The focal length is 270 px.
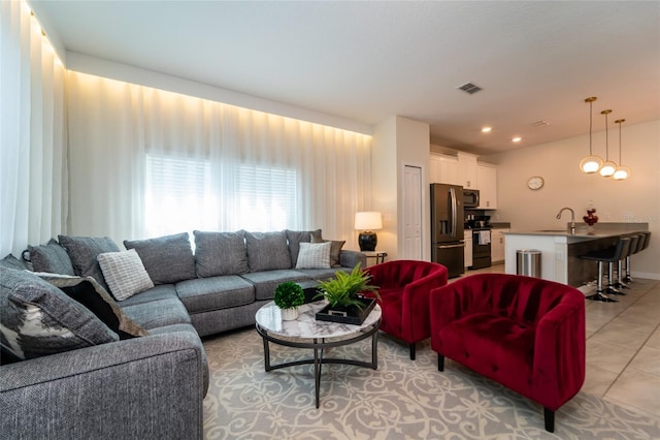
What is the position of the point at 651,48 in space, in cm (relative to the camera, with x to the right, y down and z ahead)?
(309, -165, 258)

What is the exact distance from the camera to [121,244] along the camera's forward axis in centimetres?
291

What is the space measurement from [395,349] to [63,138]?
366cm

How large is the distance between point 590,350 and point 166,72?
16.2 ft

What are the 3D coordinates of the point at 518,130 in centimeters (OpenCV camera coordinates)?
(350, -166, 499)

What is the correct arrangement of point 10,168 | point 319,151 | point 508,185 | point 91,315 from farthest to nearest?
1. point 508,185
2. point 319,151
3. point 10,168
4. point 91,315

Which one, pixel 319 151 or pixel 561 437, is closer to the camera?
pixel 561 437

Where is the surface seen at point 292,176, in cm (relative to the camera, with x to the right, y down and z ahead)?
(-56, -65, 400)

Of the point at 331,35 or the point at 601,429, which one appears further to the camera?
the point at 331,35

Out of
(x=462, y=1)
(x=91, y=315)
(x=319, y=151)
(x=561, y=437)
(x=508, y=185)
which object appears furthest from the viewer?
(x=508, y=185)

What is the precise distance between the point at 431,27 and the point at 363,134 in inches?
94.5

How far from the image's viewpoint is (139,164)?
2980mm

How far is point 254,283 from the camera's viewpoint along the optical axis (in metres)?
2.69

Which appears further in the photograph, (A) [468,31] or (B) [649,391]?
(A) [468,31]

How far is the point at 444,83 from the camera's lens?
3273mm

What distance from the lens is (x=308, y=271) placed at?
127 inches

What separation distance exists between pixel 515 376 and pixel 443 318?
0.50 meters

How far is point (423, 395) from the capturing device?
1.66 metres

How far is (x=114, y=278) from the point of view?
7.11ft

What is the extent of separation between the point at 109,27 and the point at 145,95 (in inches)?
31.2

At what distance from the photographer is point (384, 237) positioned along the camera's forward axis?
178 inches

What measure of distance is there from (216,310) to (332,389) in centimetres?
130

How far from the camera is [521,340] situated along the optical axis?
1.53 m
